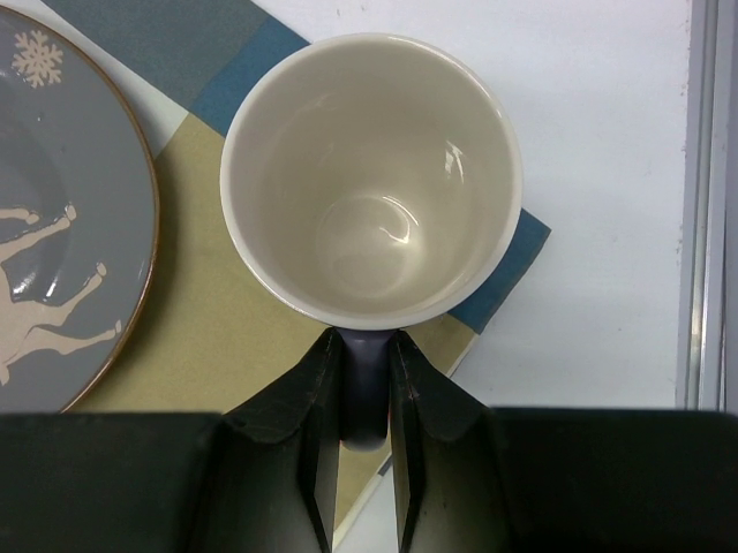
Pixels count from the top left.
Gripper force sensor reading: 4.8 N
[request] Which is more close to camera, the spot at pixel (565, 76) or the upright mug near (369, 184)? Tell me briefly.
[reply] I'd say the upright mug near (369, 184).
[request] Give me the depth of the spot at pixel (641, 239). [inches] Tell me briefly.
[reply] The depth is 9.5 inches.
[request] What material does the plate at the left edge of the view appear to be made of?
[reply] The plate appears to be made of glazed ceramic.
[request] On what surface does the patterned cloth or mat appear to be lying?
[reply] A white, flat surface
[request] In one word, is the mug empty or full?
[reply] Empty
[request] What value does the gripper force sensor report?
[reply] 4.8 N
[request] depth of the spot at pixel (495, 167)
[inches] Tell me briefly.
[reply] About 5.0 inches.
